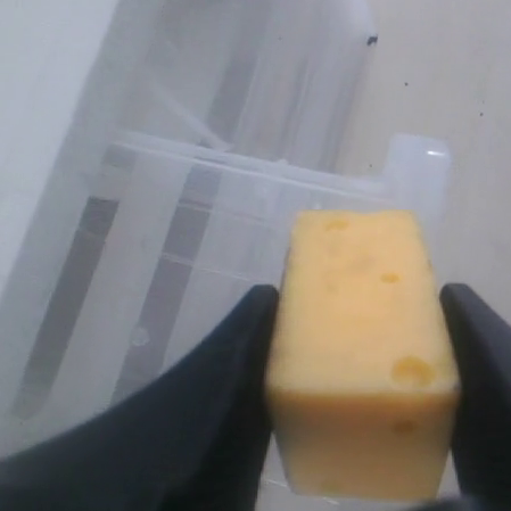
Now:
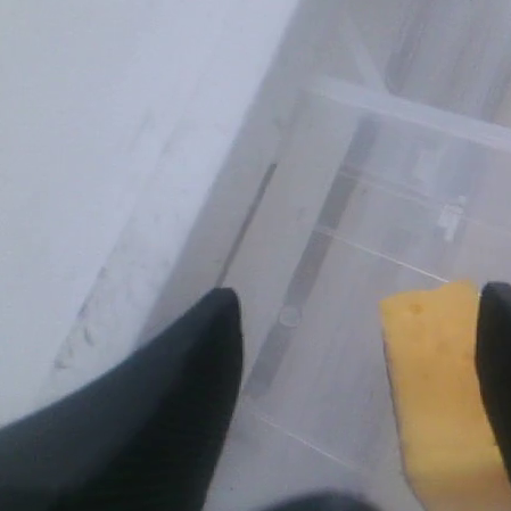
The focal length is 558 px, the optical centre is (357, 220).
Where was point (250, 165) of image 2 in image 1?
[61, 215]
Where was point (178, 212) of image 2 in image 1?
out of view
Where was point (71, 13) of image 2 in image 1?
out of view
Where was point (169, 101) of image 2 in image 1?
out of view
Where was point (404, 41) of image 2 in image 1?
[228, 78]
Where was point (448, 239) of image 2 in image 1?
hidden
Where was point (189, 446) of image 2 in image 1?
on the gripper
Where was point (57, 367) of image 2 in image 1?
out of view
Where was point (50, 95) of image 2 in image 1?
out of view
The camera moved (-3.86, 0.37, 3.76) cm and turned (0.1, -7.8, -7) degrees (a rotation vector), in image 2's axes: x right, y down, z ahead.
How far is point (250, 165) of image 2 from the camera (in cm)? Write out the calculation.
Same point in image 1: (61, 215)
Lens distortion: small
Without the rotation = (61, 215) rotated by (-0.1, 7.8, 7) degrees = (155, 187)
Disparity in x = 155 - 250 = -95 px
Pixels from centre = 155 - 357 = -202 px
Depth = (focal length × move right - pixels from centre × move ahead) / disparity = (558 × (-3.86) - (-202) × 3.76) / (-95) = (-2153.88 - (-759.52)) / (-95) = -1394.36 / (-95) = 14.7 cm
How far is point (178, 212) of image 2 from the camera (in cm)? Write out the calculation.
Same point in image 1: out of view, so can't triangulate
Estimated depth ≈ 14.2 cm
